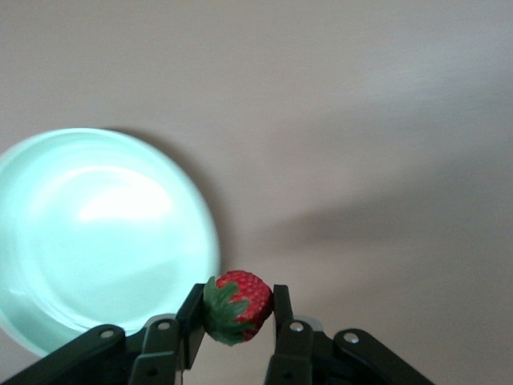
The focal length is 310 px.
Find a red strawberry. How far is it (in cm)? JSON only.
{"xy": [238, 305], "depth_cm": 12.8}
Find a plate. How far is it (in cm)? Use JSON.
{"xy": [89, 233], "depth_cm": 26.2}
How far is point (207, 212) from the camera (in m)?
0.249
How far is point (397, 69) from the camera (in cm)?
23.8
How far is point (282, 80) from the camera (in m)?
0.244
